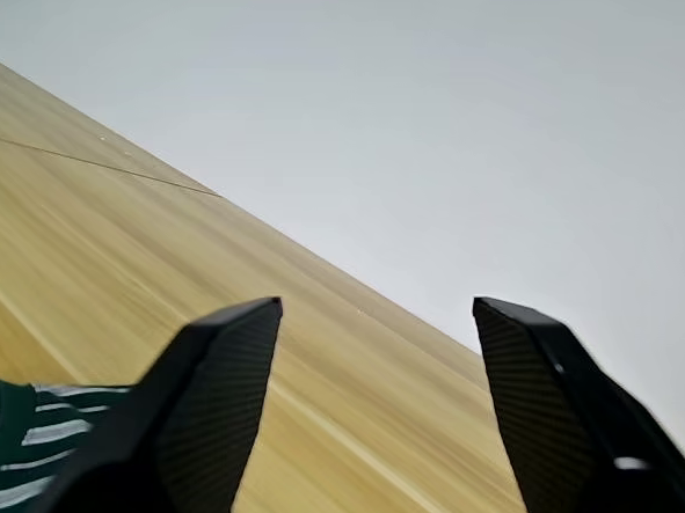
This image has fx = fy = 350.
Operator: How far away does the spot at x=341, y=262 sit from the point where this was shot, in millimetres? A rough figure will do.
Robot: Approximately 635 mm
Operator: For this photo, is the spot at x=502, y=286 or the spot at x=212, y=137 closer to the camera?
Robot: The spot at x=502, y=286
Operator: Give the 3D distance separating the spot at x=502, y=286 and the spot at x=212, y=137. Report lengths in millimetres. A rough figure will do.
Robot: Approximately 588 mm
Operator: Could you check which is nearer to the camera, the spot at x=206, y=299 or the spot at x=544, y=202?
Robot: The spot at x=206, y=299
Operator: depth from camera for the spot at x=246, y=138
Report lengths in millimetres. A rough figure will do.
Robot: Approximately 674 mm
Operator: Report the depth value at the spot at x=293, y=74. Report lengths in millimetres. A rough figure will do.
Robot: Approximately 631 mm
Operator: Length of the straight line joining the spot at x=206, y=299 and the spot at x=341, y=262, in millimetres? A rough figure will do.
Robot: Approximately 300 mm
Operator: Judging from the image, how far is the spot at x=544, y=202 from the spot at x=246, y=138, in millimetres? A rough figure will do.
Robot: Approximately 516 mm
